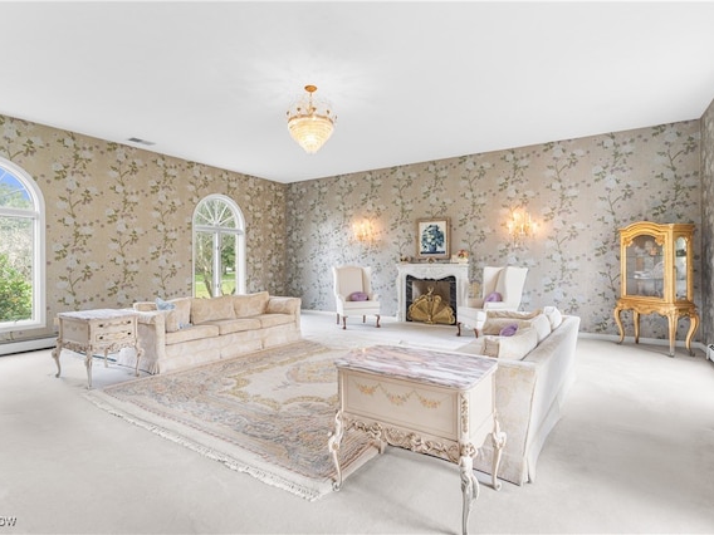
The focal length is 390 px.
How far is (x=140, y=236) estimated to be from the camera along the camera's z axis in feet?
20.7

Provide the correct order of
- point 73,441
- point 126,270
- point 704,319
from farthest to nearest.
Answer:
1. point 126,270
2. point 704,319
3. point 73,441

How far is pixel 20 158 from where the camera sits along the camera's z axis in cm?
501

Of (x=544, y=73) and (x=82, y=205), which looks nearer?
(x=544, y=73)

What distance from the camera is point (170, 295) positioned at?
6741 millimetres

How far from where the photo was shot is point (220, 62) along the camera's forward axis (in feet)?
11.8

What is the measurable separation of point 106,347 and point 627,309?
20.9ft

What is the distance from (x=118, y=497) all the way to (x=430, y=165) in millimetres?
6839

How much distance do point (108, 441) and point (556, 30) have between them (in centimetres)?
449

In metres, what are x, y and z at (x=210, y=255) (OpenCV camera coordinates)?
(-2.93, -0.24, 7.68)

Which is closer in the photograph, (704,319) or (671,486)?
(671,486)

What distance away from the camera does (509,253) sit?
21.8 ft

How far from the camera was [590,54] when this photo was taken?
11.6 feet

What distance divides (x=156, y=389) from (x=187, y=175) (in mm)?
4765

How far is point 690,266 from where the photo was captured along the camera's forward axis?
16.3 ft

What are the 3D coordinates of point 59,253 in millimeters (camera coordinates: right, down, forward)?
(-4176, -202, 5348)

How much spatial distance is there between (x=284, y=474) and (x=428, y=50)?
3483 millimetres

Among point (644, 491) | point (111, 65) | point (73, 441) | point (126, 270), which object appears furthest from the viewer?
point (126, 270)

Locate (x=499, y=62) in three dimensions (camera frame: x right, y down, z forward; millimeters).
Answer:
(1333, -1924, 3668)

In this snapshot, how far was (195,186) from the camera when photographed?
7208 millimetres

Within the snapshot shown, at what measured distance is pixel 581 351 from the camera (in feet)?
16.9

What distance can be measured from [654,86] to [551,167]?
6.72 feet

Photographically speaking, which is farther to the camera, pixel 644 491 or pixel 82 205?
pixel 82 205
